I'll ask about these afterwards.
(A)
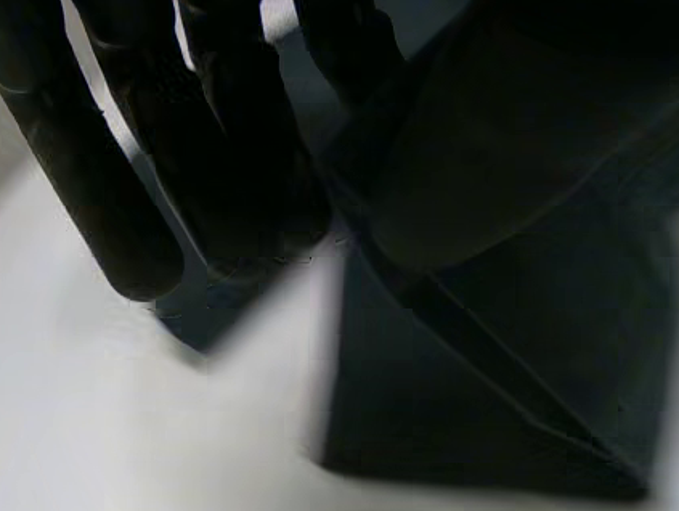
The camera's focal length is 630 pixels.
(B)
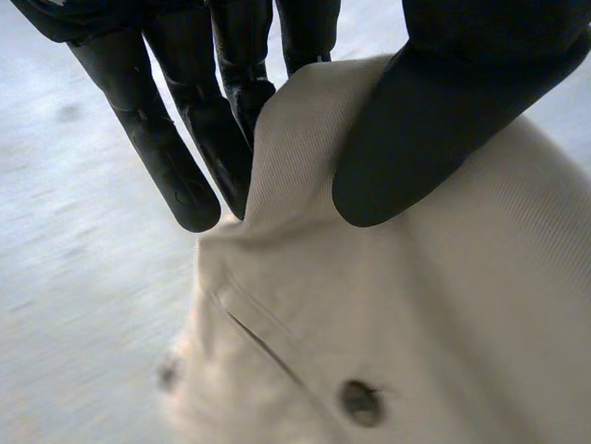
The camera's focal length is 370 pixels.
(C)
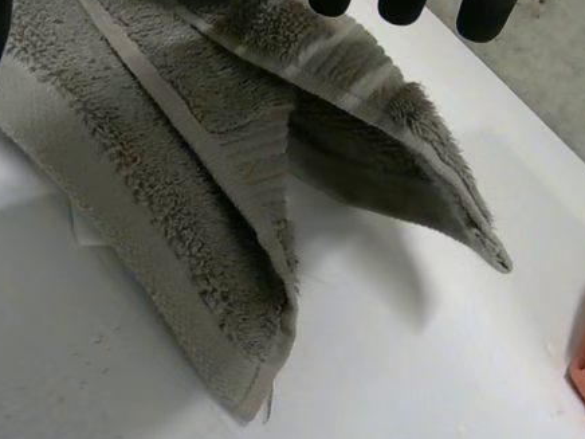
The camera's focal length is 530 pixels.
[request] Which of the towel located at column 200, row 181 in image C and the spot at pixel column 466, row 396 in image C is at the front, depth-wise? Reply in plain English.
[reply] Weighing the towel located at column 200, row 181 in image C against the spot at pixel column 466, row 396 in image C for camera distance, the nearer is the towel located at column 200, row 181 in image C.
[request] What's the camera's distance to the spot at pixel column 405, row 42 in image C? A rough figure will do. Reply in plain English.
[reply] Seen from the camera, the spot at pixel column 405, row 42 in image C lies at a depth of 46 cm.
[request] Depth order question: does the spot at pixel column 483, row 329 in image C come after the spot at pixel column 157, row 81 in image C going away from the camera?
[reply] yes
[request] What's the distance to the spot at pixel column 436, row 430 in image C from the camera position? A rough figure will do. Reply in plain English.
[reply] From the look of it, the spot at pixel column 436, row 430 in image C is 19 cm from the camera.
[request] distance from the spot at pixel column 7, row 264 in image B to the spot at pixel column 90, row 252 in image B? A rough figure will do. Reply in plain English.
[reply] Between the spot at pixel column 7, row 264 in image B and the spot at pixel column 90, row 252 in image B, the distance is 13 cm.
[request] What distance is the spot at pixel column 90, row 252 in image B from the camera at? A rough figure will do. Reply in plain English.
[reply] From where the picture was taken, the spot at pixel column 90, row 252 in image B is about 60 cm away.
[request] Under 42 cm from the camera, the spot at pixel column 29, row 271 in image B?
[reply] no
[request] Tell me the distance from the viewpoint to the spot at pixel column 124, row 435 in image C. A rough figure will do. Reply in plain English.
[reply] The distance from the camera to the spot at pixel column 124, row 435 in image C is 12 cm.
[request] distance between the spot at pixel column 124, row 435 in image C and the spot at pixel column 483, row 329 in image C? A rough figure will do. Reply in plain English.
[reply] The direct distance between the spot at pixel column 124, row 435 in image C and the spot at pixel column 483, row 329 in image C works out to 18 cm.
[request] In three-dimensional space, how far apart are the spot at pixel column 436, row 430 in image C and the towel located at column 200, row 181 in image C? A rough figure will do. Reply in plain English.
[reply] The vector from the spot at pixel column 436, row 430 in image C to the towel located at column 200, row 181 in image C has a length of 12 cm.
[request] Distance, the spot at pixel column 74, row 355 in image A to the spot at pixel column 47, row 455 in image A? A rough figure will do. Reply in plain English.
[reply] Straight-line distance, the spot at pixel column 74, row 355 in image A to the spot at pixel column 47, row 455 in image A: 7 cm.
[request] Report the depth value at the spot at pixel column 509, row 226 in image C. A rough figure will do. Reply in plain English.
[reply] From where the picture was taken, the spot at pixel column 509, row 226 in image C is about 34 cm away.
